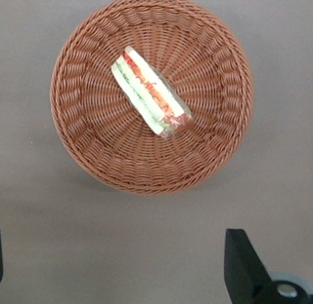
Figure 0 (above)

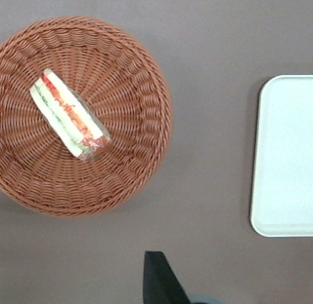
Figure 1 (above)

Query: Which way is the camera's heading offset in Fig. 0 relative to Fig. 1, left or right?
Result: left
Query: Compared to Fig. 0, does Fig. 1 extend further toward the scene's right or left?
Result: right
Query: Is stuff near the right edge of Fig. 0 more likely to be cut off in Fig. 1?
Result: no
